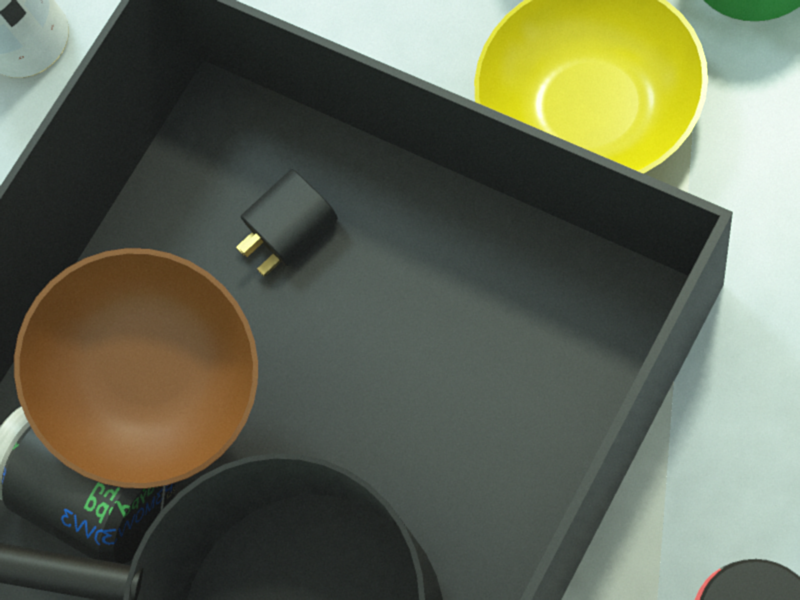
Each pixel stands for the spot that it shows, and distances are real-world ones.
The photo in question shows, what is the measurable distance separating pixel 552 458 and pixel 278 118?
30.5cm

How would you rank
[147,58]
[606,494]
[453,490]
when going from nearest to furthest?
[606,494] → [453,490] → [147,58]

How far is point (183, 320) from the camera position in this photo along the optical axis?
0.859 m

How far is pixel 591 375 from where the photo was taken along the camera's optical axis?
88.4 centimetres

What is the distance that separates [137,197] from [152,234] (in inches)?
1.22

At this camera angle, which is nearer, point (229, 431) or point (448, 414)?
point (229, 431)

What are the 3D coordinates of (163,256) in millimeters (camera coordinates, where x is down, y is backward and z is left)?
(-25, -816, 136)

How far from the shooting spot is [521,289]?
2.986 ft

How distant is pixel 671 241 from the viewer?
0.855 m

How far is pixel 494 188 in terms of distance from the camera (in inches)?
36.76

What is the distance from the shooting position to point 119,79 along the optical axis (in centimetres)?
92.2

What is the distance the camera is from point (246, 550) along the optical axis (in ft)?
2.889

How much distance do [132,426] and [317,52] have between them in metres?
0.255

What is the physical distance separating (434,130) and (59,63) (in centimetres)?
30.9

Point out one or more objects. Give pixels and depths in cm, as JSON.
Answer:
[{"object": "plug", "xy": [286, 220], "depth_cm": 91.9}]

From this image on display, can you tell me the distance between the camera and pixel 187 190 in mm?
975

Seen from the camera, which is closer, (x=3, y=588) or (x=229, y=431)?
(x=229, y=431)

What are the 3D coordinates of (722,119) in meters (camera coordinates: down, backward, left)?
(-0.118, -0.928, -0.210)
